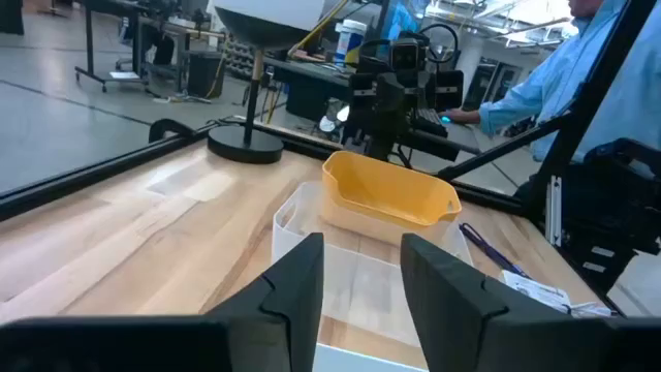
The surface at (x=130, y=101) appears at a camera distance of 281.4 centimetres.
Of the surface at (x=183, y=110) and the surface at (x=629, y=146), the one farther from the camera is the surface at (x=183, y=110).
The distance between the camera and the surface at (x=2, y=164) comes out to 168.2 centimetres.
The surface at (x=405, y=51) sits 51.3 centimetres from the camera.
